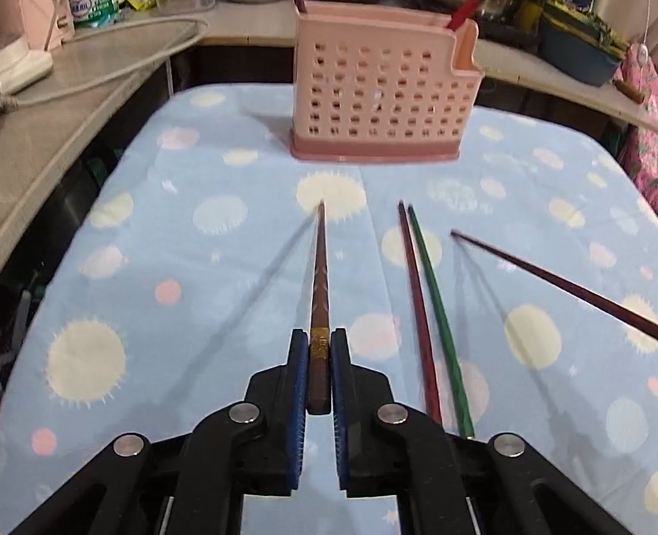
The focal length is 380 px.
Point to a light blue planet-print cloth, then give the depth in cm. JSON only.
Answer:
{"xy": [207, 273], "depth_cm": 26.3}

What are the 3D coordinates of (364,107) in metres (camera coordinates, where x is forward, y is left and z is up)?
(0.323, -0.033, 0.146)

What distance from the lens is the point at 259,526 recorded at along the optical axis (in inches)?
6.43

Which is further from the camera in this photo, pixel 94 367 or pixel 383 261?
pixel 383 261

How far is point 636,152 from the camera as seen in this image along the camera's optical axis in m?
0.705

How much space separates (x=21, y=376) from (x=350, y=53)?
35.6cm

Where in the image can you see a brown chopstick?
(319,273)

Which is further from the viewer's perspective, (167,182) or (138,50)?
(138,50)

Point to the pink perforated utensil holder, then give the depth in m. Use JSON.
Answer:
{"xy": [383, 95], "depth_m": 0.314}

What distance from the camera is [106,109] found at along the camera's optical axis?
0.982 ft

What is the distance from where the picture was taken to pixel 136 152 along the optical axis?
34.7 centimetres

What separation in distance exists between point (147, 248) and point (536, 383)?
305 millimetres

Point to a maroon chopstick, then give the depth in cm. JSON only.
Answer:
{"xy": [416, 297], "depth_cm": 26.3}

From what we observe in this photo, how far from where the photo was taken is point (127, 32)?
44.6 centimetres

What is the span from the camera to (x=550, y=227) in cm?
33.1

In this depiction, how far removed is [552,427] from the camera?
0.207 m

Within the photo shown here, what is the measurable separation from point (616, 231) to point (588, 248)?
7.4 centimetres

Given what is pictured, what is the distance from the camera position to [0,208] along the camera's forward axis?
196 millimetres

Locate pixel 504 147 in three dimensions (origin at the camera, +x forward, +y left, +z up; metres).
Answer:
(0.420, -0.221, 0.146)

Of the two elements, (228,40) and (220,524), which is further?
(228,40)

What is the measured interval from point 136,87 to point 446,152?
1.166ft
